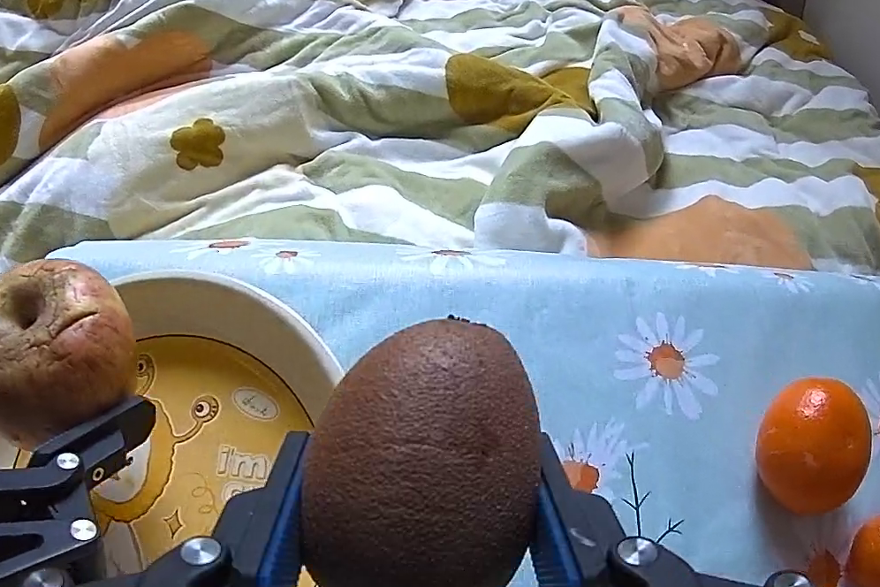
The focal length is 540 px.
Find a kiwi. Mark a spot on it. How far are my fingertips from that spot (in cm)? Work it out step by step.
Where the fingertips would meet: at (417, 460), depth: about 12.9 cm
Kiwi: at (423, 452), depth: about 9.2 cm
Ahead = object depth - fingertip depth = 9.2 - 12.9 = -3.7 cm
Right of the fingertips: about 0.1 cm
Down from the fingertips: about -1.2 cm
Total distance = sqrt(ahead^2 + right^2 + down^2) = sqrt((-3.7)^2 + 0.1^2 + (-1.2)^2) = 3.9 cm
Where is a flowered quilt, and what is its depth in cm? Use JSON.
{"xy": [379, 81], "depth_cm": 60.1}
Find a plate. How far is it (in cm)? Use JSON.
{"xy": [232, 369], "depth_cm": 23.1}
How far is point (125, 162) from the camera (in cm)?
54.5
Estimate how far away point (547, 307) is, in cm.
25.2
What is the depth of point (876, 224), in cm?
43.6
